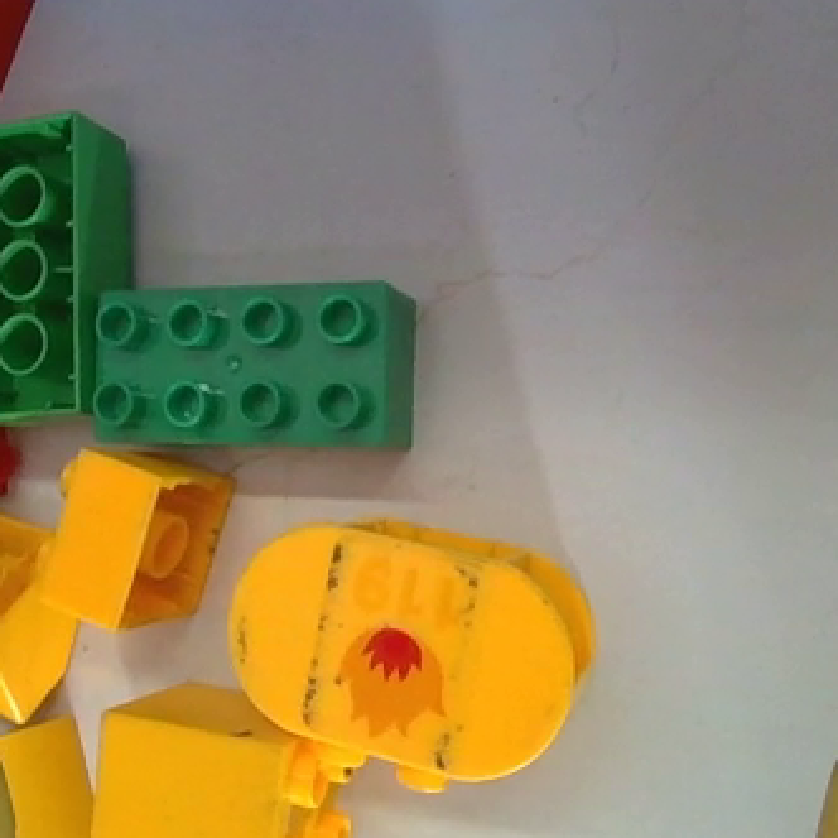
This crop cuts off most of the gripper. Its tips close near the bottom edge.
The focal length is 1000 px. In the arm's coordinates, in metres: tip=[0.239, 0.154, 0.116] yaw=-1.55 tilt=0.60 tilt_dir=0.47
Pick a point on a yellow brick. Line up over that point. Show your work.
Yellow brick: pixel (215, 806)
Going straight down, the gripper lands at: (540, 679)
Gap right in the image ≈ -0.060 m
Gap up in the image ≈ -0.027 m
Image right, in the arm's axes = (cos(yaw), sin(yaw)) = (cos(-1.55), sin(-1.55)) = (0.021, -1.000)
Image up, in the arm's axes = (-sin(yaw), cos(yaw)) = (1.000, 0.021)
Move = gap right × image right + gap up × image up = -0.060 × (0.021, -1.000) + (-0.027) × (1.000, 0.021) = (-0.028, 0.059) m
Goal = tip + move = (0.239, 0.154) + (-0.028, 0.059) = (0.211, 0.213) m
Distance to move = √((-0.028)² + 0.059²) = 0.065 m
Already lined up (within 0.02 m)? 0.065 ≥ 0.02, so no
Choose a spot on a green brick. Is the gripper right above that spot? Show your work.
Green brick: pixel (41, 182)
Going straight down, the gripper lands at: (540, 679)
Gap right in the image ≈ -0.106 m
Gap up in the image ≈ 0.095 m
Image right, in the arm's axes = (cos(yaw), sin(yaw)) = (cos(-1.55), sin(-1.55)) = (0.021, -1.000)
Image up, in the arm's axes = (-sin(yaw), cos(yaw)) = (1.000, 0.021)
Move = gap right × image right + gap up × image up = -0.106 × (0.021, -1.000) + 0.095 × (1.000, 0.021) = (0.093, 0.108) m
Goal = tip + move = (0.239, 0.154) + (0.093, 0.108) = (0.332, 0.262) m
Distance to move = √(0.093² + 0.108²) = 0.143 m
Lined up (within 0.02 m)? 0.143 ≥ 0.02, so no
